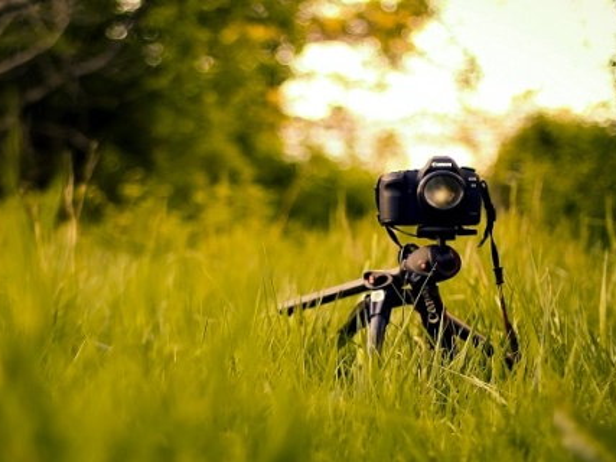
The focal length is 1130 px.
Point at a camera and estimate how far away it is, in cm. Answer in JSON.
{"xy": [432, 198], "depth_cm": 157.7}
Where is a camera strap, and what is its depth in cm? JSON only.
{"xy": [498, 270], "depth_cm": 158.7}
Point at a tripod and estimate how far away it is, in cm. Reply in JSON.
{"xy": [400, 293], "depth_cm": 167.7}
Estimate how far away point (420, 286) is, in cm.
164.5
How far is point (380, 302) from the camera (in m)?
1.64
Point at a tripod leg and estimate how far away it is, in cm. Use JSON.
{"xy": [436, 318], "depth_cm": 161.6}
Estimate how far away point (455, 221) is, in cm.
158.8
